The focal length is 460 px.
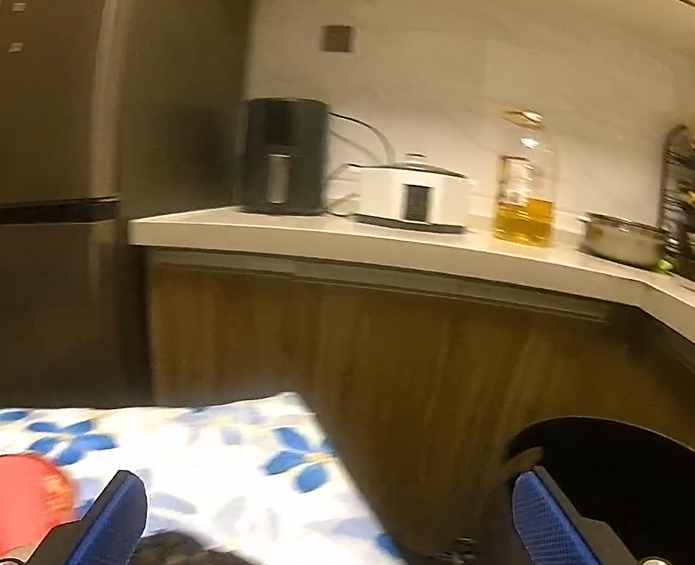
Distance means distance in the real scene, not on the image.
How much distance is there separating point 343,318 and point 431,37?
91.7cm

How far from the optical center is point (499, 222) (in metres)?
1.096

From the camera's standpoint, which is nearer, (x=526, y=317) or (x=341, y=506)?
(x=341, y=506)

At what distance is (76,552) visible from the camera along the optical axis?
0.065m

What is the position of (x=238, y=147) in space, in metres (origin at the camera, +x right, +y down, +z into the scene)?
(-0.321, -0.415, 1.322)

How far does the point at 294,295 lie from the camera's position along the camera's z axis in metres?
0.832

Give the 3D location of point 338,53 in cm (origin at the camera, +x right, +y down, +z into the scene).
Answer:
(-2.1, -68.8, 125.4)

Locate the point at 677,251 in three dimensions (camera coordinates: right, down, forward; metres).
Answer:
(0.953, -0.130, 1.081)

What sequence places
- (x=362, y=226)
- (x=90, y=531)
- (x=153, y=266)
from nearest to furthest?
(x=90, y=531), (x=153, y=266), (x=362, y=226)

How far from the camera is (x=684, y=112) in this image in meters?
1.102

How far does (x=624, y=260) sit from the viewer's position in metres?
1.012

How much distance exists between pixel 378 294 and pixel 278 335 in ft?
0.665

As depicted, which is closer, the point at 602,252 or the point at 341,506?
the point at 341,506

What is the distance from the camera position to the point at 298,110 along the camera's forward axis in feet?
3.607

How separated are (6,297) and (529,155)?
1.233 meters

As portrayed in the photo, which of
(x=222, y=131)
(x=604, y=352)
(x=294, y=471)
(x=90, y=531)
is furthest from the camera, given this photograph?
(x=222, y=131)

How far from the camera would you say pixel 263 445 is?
1.356ft

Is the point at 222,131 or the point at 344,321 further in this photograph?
the point at 222,131

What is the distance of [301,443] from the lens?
0.421 metres

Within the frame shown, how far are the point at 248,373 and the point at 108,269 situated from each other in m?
0.343

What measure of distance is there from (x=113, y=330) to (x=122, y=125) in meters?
0.395

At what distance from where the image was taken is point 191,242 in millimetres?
826

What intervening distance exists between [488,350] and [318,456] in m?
0.487
